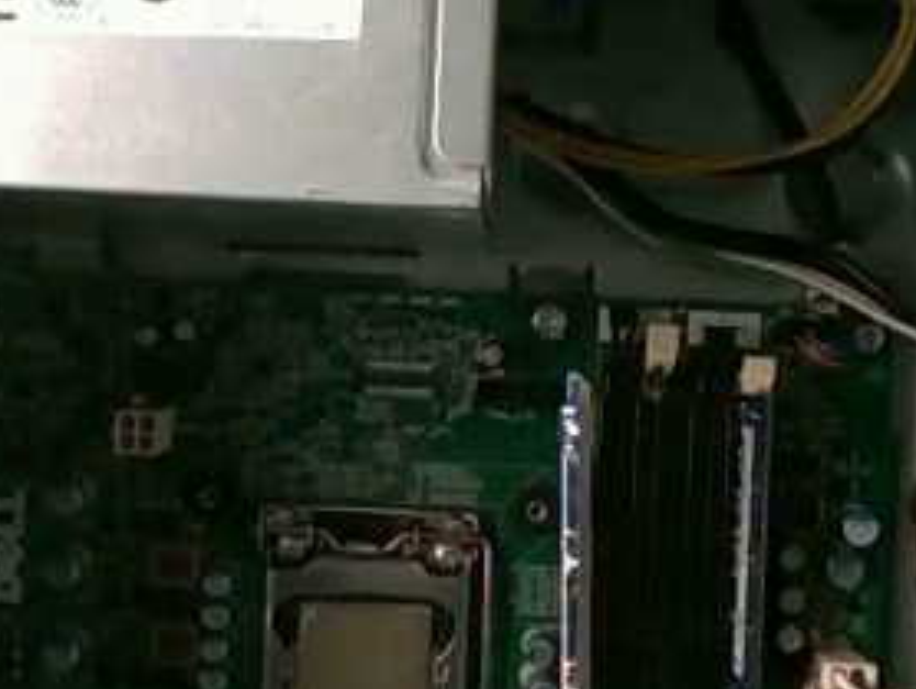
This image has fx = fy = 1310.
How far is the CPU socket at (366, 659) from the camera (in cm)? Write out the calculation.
Actual size ≈ 4.8 cm
Endpoints: (265, 659), (476, 659)
Apparent size = 476 - 265 = 211 px
Distance = focal length × actual size / apparent size = 1310 × 4.8 / 211 = 29.8 cm
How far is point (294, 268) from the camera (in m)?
0.30
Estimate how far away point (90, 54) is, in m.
0.16
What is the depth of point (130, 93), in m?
0.16
